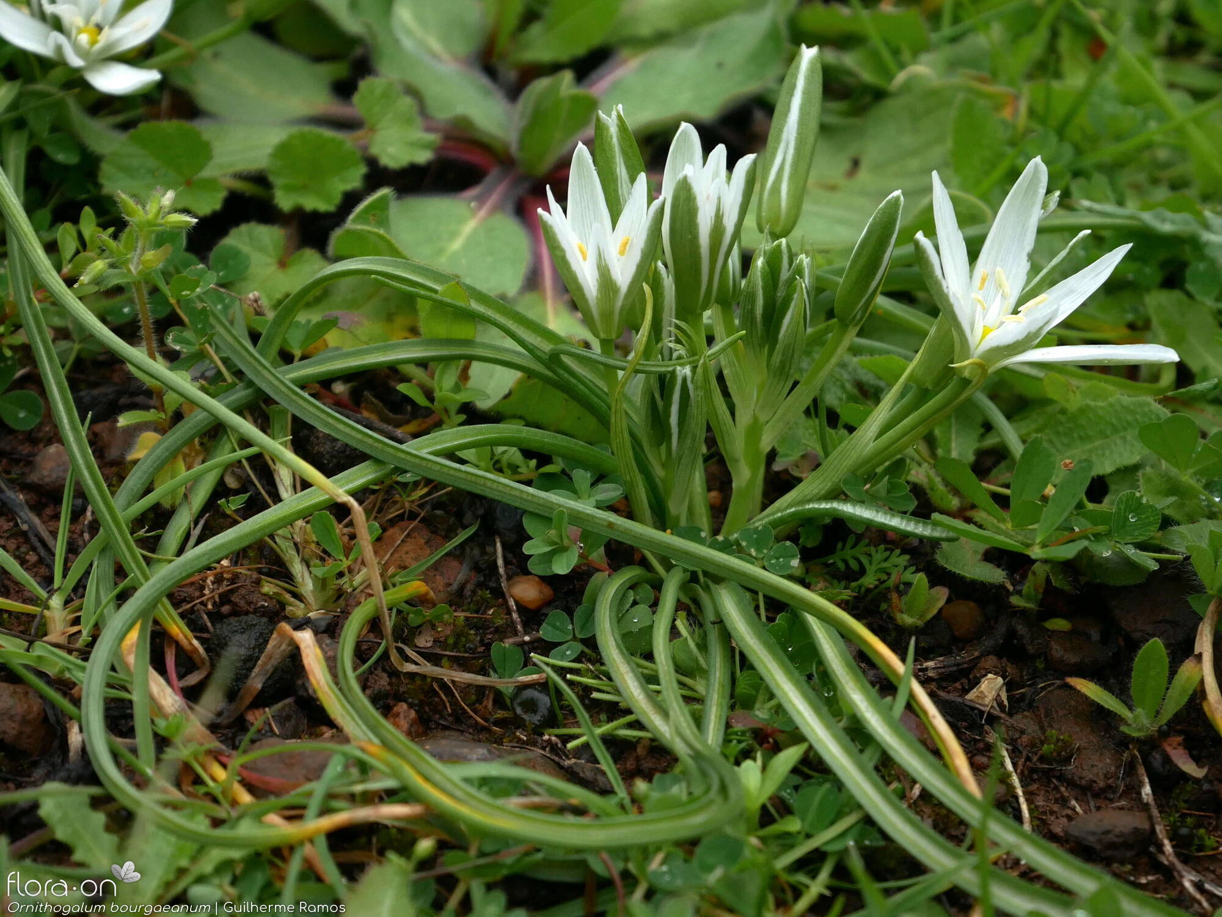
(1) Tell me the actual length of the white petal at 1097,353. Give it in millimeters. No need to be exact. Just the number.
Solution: 19
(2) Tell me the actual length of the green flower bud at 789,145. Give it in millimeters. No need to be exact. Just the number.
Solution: 23
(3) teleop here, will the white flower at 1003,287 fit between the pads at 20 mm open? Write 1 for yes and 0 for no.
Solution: 0
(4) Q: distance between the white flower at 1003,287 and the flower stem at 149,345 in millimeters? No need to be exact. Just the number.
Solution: 105
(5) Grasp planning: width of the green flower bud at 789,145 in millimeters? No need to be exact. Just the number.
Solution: 6
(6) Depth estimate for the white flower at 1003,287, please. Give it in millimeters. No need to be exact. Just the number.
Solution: 163
